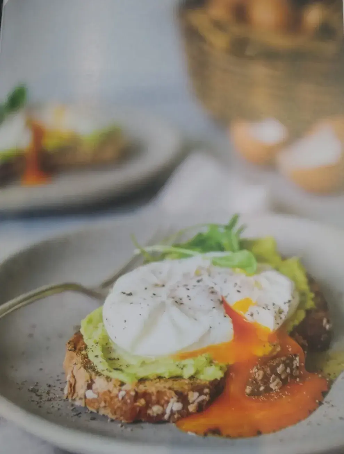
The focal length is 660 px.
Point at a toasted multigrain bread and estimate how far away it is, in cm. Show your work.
Location: (183, 390)
Edge pixels: (69, 399), (327, 346)
Size in pixels = √((327 − 69)² + (399 − 346)²) = 263 px
Actual size ≈ 11.1 cm
Distance = focal length × actual size ÷ size in pixels = 660 × 11.1 ÷ 263 = 27.9 cm
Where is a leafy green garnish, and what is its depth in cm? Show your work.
Location: (207, 245)
Edge pixels: (136, 247), (249, 251)
Size in pixels = √((249 − 136)² + (251 − 247)²) = 113 px
Actual size ≈ 5.5 cm
Distance = focal length × actual size ÷ size in pixels = 660 × 5.5 ÷ 113 = 32.1 cm
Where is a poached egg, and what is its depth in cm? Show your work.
Location: (191, 304)
Edge pixels: (103, 317), (295, 291)
Size in pixels = √((295 − 103)² + (317 − 291)²) = 194 px
Actual size ≈ 8.7 cm
Distance = focal length × actual size ÷ size in pixels = 660 × 8.7 ÷ 194 = 29.6 cm
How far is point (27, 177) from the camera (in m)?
0.33
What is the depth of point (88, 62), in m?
0.33
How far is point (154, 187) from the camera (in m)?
0.33
